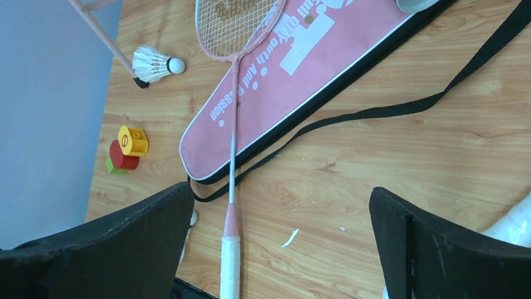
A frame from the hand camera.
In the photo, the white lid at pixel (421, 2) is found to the right of the gripper.
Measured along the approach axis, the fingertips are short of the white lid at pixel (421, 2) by 21 centimetres.
